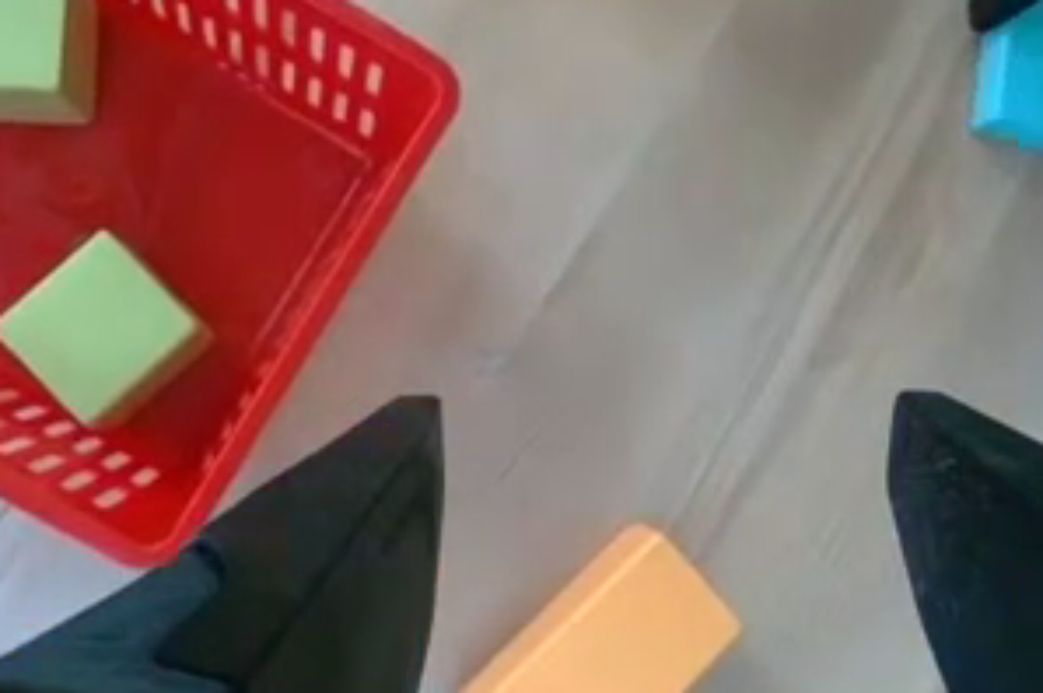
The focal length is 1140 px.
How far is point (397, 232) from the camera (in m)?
0.28
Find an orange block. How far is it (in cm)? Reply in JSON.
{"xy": [596, 666], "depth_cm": 24.4}
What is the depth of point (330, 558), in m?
0.07
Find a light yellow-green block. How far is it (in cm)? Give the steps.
Location: (99, 330)
Opposite edges: (48, 276), (157, 390)
Size in the image = √((157 − 48)² + (390 − 276)²) = 158 px
Physical size ≈ 3.3 cm
Distance = focal length × physical size / size in the image = 1140 × 3.3 / 158 = 23.8 cm
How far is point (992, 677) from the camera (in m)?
0.09
